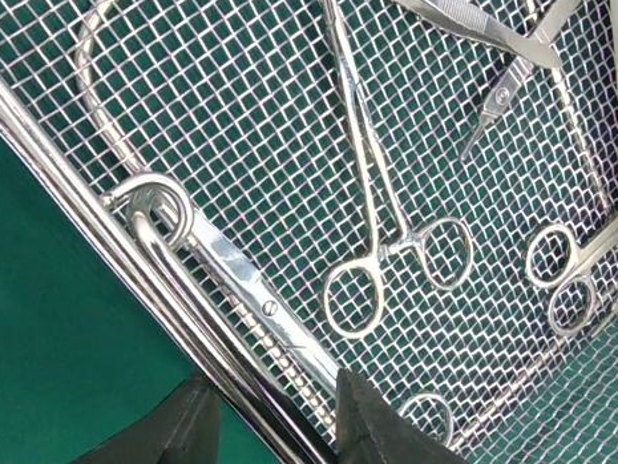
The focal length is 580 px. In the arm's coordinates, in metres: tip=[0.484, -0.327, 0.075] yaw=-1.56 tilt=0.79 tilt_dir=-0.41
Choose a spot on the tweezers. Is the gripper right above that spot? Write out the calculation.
Tweezers: pixel (457, 19)
Spot straight below the gripper: (273, 376)
Gap right in the image ≈ 0.079 m
Gap up in the image ≈ 0.106 m
Image right, in the arm's axes = (cos(yaw), sin(yaw)) = (cos(-1.56), sin(-1.56)) = (0.011, -1.000)
Image up, in the arm's axes = (-sin(yaw), cos(yaw)) = (1.000, 0.011)
Move = gap right × image right + gap up × image up = 0.079 × (0.011, -1.000) + 0.106 × (1.000, 0.011) = (0.107, -0.078) m
New position = tip + move = (0.484, -0.327) + (0.107, -0.078) = (0.591, -0.405) m
Length of the move = √(0.107² + (-0.078)²) = 0.132 m
Lined up (within 0.02 m)? 0.132 ≥ 0.02, so no
